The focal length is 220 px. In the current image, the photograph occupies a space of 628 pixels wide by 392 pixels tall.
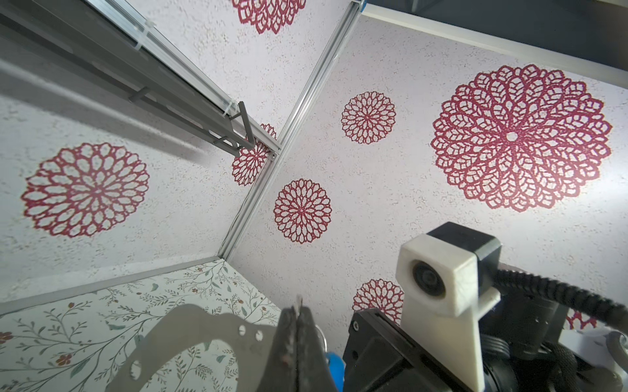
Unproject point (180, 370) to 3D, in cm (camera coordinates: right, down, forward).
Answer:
(-18.7, 27.4, 36.3)

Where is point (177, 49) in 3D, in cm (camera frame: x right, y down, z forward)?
(-19.9, -23.1, 37.4)

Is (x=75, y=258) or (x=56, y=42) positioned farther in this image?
(x=75, y=258)

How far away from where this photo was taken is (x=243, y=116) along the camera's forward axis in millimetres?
490

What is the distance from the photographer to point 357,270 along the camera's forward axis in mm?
688

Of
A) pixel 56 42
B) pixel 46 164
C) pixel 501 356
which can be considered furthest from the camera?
pixel 46 164

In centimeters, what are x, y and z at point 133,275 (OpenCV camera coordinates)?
(-36.9, 17.5, 50.4)

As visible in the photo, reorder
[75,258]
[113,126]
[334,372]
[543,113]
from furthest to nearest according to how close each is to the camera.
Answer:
[543,113], [75,258], [113,126], [334,372]

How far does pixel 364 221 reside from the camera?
0.696 metres

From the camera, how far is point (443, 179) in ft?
2.081

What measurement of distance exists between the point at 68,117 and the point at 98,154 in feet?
0.215

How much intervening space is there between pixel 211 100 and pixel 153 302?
0.405 metres

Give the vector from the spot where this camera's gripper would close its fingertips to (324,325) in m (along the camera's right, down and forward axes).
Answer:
(0.095, 0.342, 0.609)

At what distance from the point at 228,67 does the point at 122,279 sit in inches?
19.07

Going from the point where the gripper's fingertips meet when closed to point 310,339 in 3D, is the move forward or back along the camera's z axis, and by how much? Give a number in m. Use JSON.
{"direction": "back", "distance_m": 0.021}

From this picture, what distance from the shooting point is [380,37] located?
730 millimetres

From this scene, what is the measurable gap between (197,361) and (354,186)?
575mm

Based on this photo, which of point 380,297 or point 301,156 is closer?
point 380,297

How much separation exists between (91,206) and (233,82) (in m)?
0.356

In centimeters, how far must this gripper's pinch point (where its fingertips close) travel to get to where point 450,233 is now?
10.4

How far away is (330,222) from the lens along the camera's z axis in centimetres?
73.0

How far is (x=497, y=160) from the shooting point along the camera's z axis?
597mm

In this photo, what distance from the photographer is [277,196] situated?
2.626ft

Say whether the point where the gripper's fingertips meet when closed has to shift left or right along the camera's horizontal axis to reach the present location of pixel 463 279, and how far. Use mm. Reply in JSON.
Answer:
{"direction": "right", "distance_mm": 84}

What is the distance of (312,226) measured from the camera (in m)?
0.749

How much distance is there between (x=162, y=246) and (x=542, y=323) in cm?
66.4

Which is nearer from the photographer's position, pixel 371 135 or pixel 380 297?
pixel 380 297
